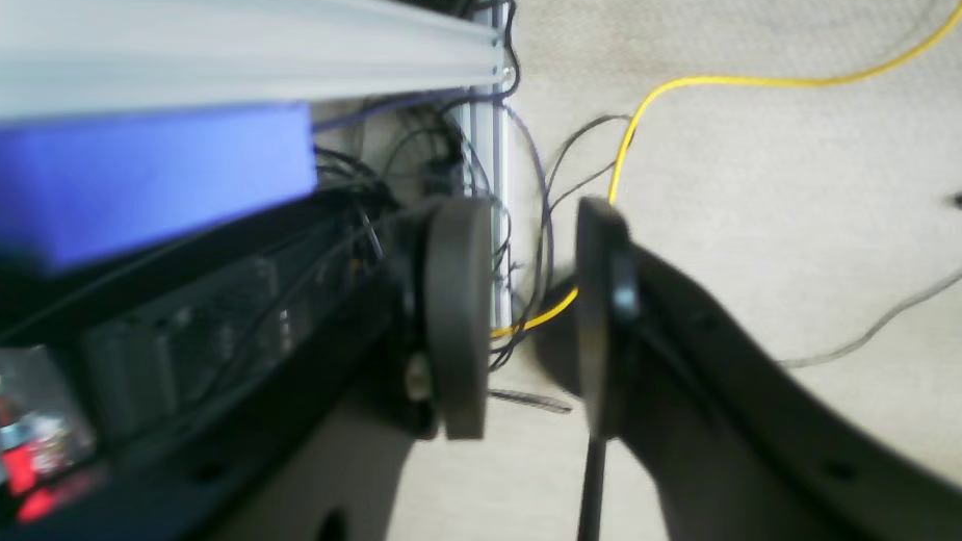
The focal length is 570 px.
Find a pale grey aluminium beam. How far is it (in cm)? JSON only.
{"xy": [176, 28], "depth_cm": 21.6}
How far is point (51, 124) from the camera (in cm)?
16.7
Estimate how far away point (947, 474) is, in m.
0.84
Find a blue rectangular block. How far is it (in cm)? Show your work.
Pixel: (93, 179)
Opposite edges: (84, 118), (94, 260)
Apparent size = sqrt((94 - 84)^2 + (260 - 118)^2) = 142 px
Physical size ≈ 4.4 cm
Depth = focal length * physical size / apparent size = 570 * 4.4 / 142 = 17.7 cm
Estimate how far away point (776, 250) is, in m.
0.77
